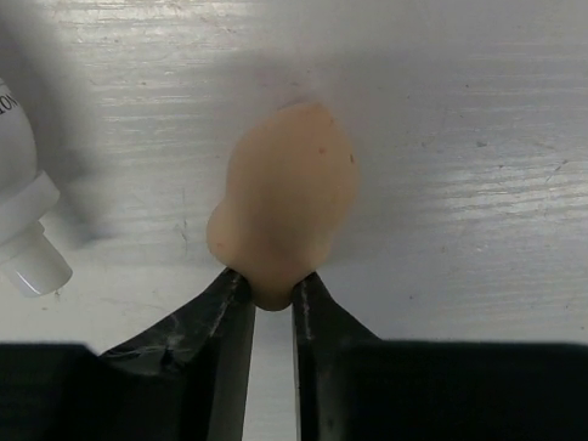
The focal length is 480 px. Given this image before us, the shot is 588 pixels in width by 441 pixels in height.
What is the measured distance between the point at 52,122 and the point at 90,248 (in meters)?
0.041

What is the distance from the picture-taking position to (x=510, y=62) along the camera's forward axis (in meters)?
0.126

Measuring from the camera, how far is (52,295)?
161 mm

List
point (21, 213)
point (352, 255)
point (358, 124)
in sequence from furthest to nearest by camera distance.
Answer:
point (352, 255) > point (358, 124) > point (21, 213)

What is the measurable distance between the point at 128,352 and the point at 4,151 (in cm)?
6.4

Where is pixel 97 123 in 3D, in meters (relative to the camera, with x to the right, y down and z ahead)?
(-0.055, -0.027, 0.133)

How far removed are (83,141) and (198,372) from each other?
93 mm

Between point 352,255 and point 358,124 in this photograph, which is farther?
point 352,255

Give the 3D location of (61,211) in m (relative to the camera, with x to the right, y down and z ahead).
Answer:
(-0.072, -0.003, 0.146)

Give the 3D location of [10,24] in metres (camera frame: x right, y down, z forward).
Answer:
(-0.073, -0.050, 0.120)

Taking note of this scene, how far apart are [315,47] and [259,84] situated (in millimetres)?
18

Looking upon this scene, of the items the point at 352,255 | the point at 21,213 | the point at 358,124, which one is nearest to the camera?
the point at 21,213

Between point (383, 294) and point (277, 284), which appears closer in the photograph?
point (277, 284)

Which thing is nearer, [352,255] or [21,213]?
[21,213]

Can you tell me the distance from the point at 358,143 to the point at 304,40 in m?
0.032

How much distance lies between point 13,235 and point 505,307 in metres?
0.151

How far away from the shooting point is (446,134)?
13.5cm

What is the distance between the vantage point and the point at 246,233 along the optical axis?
0.402ft

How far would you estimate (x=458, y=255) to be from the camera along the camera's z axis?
0.154m

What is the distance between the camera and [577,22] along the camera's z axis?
0.121 metres

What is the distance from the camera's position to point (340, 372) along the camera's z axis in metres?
0.038

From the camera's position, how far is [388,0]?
0.118 metres

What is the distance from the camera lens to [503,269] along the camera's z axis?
6.16 inches
